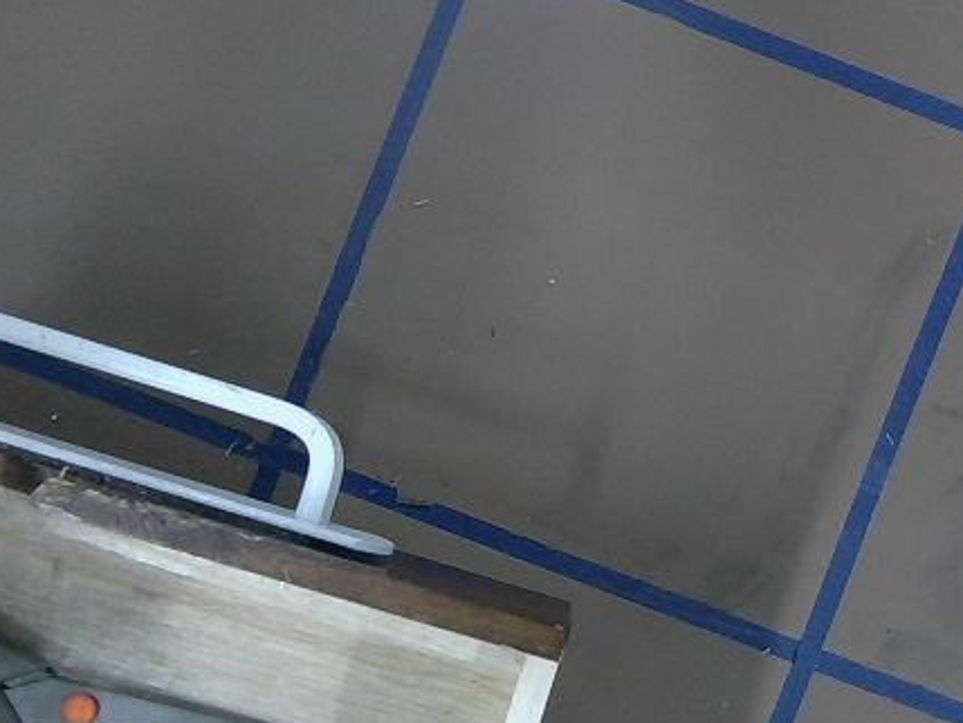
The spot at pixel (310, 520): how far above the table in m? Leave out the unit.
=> 0.039
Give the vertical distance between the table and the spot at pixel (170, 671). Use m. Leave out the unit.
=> 0.000
